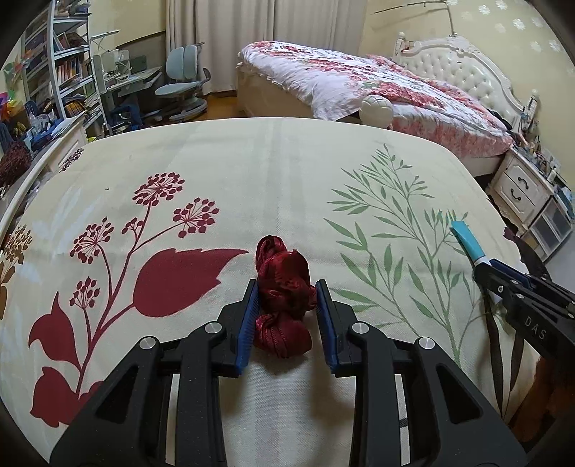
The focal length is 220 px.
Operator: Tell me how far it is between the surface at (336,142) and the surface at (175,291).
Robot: ~245 mm
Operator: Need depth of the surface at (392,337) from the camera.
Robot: I'd say 113 mm.
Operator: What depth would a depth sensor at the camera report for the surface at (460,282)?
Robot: Approximately 139 mm.
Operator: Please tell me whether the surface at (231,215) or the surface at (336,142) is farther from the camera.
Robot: The surface at (336,142) is further away.
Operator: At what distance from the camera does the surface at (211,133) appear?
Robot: Roughly 267 mm from the viewpoint.
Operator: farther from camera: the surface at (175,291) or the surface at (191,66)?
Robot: The surface at (191,66), I'd say.
